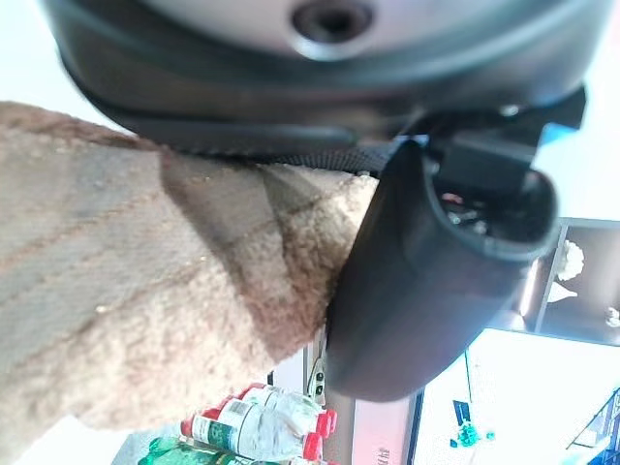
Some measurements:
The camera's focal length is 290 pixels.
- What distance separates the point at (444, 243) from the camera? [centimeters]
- Close to 6.1 cm.
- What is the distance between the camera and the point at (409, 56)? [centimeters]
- Estimated at 5.0 cm.
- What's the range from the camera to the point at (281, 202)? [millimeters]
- The camera is 91 mm from the point at (281, 202).
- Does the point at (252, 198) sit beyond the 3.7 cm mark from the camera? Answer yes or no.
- Yes.
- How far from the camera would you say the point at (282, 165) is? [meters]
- Maybe 0.092 m.
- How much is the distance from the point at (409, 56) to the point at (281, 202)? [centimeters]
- I'd say 5.4 cm.
